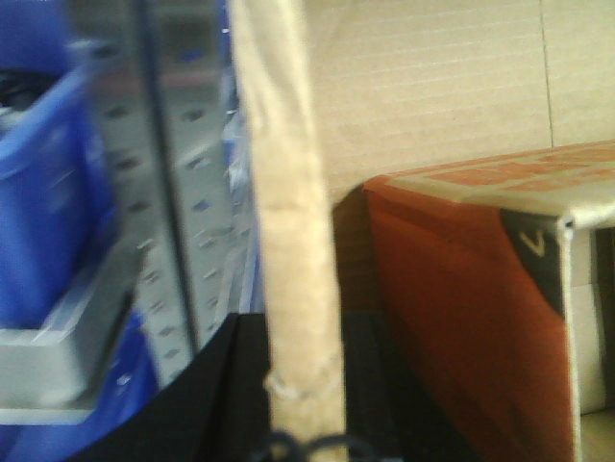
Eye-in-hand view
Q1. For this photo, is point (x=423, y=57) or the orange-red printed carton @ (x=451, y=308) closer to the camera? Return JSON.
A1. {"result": "orange-red printed carton @ (x=451, y=308)"}

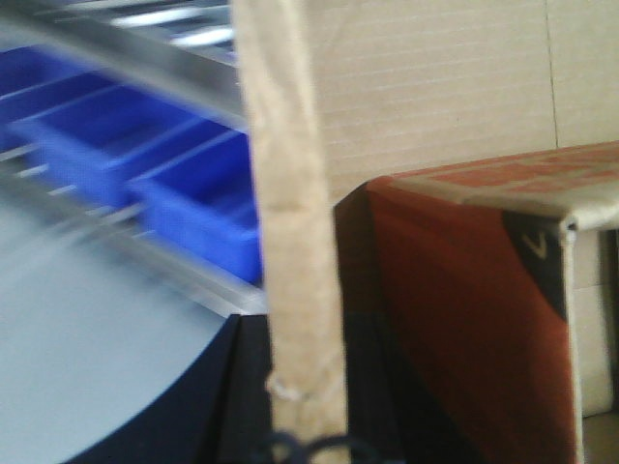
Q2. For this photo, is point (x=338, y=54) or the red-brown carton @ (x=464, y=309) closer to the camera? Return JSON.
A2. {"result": "red-brown carton @ (x=464, y=309)"}

